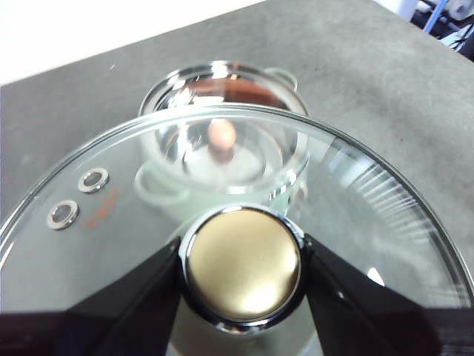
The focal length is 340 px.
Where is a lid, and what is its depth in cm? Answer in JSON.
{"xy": [339, 185], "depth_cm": 21.6}
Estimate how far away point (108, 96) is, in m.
0.65
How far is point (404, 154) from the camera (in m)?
0.63
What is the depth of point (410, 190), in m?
0.19
